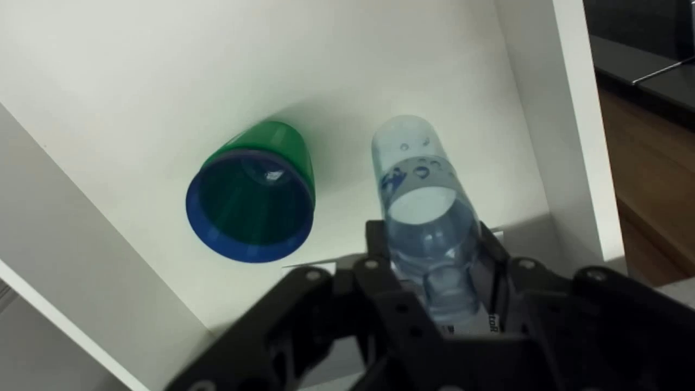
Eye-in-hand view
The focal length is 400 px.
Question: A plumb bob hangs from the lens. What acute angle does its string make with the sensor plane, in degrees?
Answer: 60

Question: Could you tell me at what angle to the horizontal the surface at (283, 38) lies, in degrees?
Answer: 0

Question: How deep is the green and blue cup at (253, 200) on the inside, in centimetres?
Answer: 8

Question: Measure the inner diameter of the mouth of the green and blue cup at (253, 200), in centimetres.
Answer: 7

